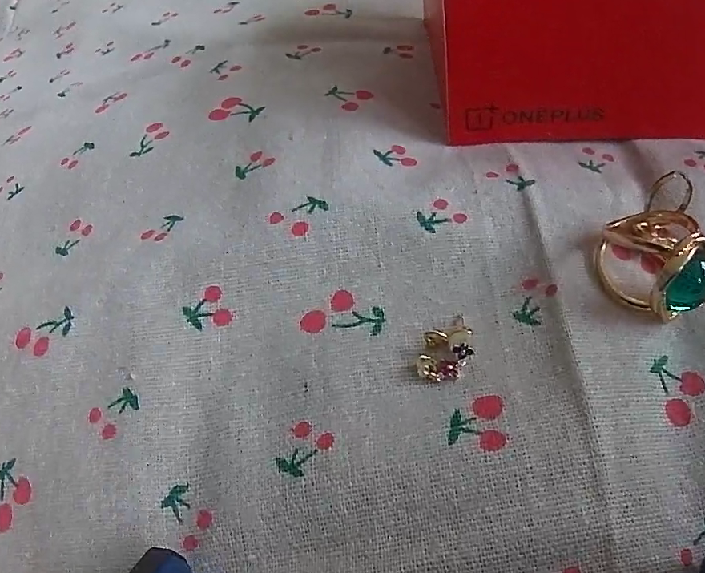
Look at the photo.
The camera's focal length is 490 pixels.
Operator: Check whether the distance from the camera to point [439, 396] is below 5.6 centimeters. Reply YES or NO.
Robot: NO
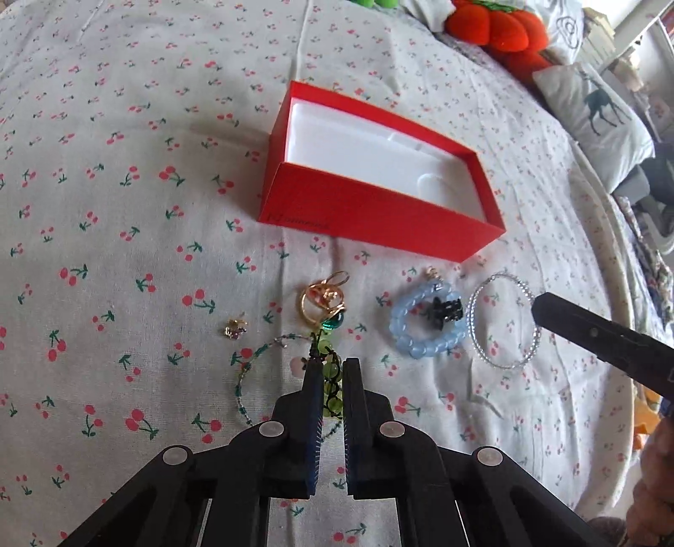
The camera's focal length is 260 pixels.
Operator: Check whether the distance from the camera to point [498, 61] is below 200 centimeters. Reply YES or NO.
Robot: YES
